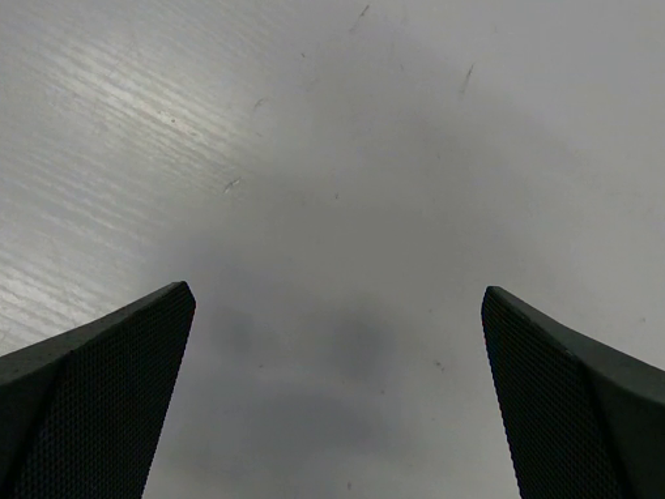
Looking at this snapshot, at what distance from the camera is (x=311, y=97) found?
0.240 metres

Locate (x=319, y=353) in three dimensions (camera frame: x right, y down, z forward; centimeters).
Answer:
(-0.6, 5.1, 25.2)

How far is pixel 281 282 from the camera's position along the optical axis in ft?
0.801

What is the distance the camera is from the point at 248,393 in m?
0.245

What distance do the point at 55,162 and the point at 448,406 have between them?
0.222 meters

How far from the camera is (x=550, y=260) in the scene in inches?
11.12

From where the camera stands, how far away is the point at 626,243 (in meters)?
0.296

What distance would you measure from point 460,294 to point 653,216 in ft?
0.452

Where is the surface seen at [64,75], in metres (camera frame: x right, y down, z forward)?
(-0.111, -0.072, 0.213)

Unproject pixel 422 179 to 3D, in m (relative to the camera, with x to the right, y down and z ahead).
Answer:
(0.046, -0.036, 0.258)

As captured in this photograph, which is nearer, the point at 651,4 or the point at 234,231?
the point at 234,231

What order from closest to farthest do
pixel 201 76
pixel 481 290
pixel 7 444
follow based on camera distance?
pixel 7 444
pixel 201 76
pixel 481 290

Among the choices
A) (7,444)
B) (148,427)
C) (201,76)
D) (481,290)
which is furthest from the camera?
(481,290)

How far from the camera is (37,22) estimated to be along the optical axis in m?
0.209

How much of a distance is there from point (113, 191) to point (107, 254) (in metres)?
0.027

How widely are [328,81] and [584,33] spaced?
154mm

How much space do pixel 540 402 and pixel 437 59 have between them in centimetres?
19.9

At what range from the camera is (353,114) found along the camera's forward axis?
0.246 m

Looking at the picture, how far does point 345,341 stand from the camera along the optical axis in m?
0.255

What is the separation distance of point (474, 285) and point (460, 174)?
60mm

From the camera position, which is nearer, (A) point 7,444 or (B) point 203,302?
(A) point 7,444

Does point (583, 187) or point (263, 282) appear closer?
point (263, 282)

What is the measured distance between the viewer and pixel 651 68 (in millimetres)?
290
